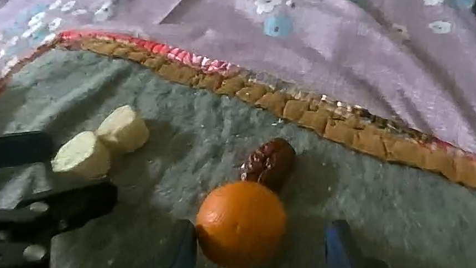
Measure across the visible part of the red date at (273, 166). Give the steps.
Real span ≈ 1.9 cm
Edges: (251, 153), (289, 176)
Apparent span = √((289 - 251)² + (176 - 153)²) = 44 px
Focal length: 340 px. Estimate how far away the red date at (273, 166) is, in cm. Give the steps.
Distance = focal length × real span / apparent span = 340 × 1.9 / 44 = 14.7 cm
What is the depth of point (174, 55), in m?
0.208
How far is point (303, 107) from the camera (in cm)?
17.2
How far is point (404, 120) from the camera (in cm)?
16.4
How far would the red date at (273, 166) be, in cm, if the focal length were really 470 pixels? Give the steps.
Distance = focal length × real span / apparent span = 470 × 1.9 / 44 = 20.3 cm
